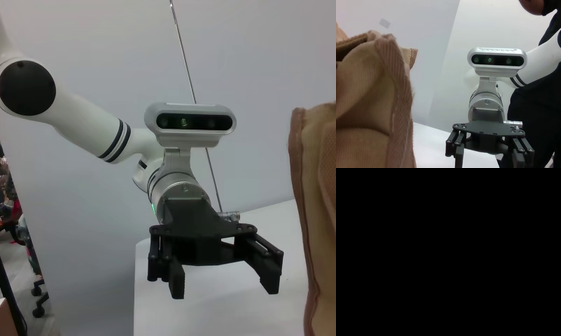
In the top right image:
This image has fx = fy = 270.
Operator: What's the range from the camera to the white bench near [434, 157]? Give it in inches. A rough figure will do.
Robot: Around 26 inches.
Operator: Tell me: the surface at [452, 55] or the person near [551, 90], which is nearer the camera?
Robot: The person near [551, 90].
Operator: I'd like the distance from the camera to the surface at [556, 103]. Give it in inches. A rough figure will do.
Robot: Around 36 inches.
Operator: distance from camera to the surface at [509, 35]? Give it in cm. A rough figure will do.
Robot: Around 195 centimeters.
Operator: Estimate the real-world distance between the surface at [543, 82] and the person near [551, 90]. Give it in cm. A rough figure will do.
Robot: Around 4 centimeters.
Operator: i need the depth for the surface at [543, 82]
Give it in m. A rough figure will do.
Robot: Around 0.94 meters.
